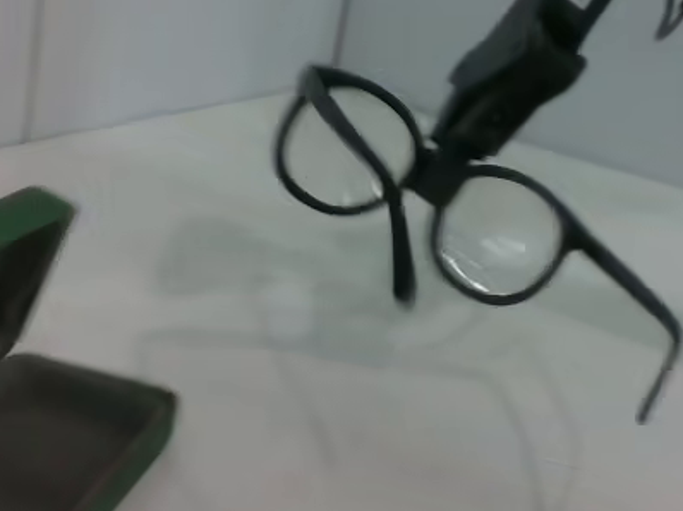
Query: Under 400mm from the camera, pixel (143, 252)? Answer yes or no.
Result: No
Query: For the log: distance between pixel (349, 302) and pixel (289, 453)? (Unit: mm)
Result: approx 144mm
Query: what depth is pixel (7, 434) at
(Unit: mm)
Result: Its depth is about 341mm.
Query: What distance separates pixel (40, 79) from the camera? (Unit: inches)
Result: Somewhere near 24.5in.
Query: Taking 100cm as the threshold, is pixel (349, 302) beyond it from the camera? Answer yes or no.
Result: No
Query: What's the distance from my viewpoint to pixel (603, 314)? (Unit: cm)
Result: Depth: 55.6cm.
